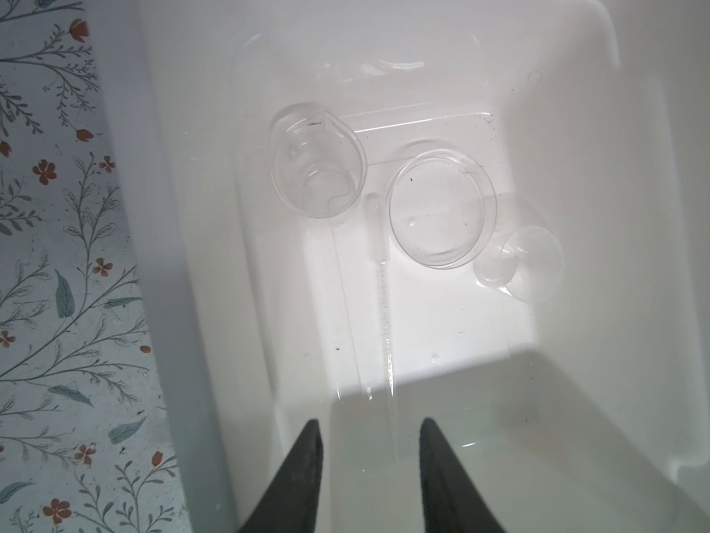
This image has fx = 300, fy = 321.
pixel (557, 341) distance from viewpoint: 9.4 inches.
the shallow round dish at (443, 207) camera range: 10.1 inches.
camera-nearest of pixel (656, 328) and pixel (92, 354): Pixel (656, 328).
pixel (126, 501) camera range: 10.0 inches.
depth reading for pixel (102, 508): 9.9 inches.
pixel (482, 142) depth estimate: 10.2 inches.
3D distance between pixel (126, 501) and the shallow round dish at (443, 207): 13.7 inches.
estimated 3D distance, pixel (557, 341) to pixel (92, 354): 14.8 inches.
